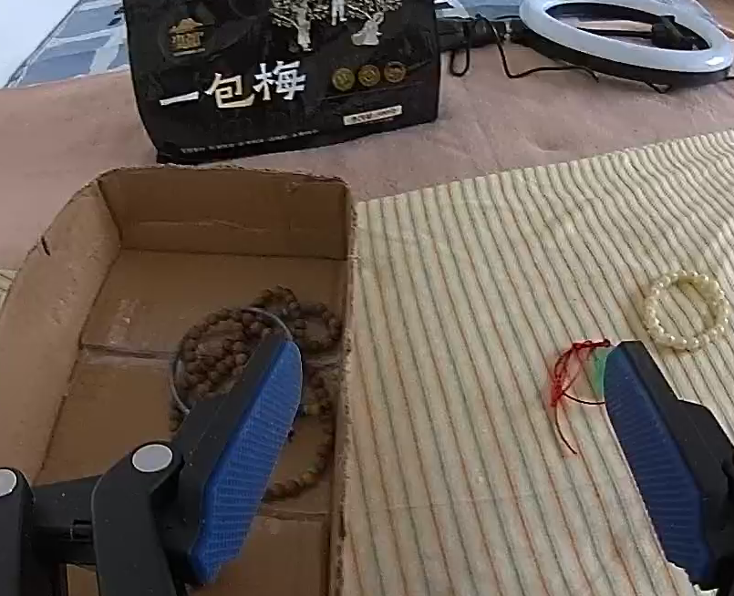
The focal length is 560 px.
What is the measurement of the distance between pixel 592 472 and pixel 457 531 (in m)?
0.070

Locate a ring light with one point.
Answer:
(624, 35)

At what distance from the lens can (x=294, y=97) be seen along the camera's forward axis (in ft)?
1.318

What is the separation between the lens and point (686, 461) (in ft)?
0.244

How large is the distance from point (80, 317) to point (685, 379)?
0.342m

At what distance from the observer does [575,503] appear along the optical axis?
0.237 m

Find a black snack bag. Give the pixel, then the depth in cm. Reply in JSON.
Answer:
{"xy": [288, 56], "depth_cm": 38.9}

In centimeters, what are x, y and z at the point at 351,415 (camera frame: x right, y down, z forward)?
(-0.9, 5.9, 27.8)

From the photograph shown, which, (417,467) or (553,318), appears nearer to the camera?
(417,467)

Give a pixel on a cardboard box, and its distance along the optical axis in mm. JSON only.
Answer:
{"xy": [229, 192], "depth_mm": 314}

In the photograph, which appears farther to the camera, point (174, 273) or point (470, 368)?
point (174, 273)

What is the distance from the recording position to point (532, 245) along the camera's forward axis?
0.343m

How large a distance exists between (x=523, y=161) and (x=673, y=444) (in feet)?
1.164

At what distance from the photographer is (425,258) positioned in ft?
1.117

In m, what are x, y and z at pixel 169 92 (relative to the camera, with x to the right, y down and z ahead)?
(-0.150, -0.144, 0.377)

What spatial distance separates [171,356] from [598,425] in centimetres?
22.2

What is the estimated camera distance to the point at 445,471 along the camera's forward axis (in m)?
0.254

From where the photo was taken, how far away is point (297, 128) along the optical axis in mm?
414

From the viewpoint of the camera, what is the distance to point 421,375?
287 millimetres

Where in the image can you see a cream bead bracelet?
[687, 308]

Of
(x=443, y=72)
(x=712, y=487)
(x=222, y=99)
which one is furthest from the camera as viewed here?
(x=443, y=72)
